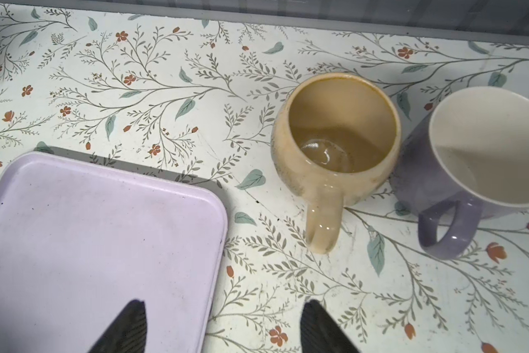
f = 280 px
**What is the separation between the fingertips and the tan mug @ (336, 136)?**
23.1 centimetres

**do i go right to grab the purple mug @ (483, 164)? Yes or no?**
yes

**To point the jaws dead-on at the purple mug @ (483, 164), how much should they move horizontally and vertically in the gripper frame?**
23.8 centimetres right, then 3.3 centimetres down

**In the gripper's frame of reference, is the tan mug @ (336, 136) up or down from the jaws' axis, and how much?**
2.3 centimetres down

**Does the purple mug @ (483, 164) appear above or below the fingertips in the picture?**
above

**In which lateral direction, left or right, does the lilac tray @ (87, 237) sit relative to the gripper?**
left

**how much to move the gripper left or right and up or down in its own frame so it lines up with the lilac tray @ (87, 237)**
14.0 centimetres left, then 11.5 centimetres down

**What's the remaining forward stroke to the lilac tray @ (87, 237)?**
16.5 centimetres

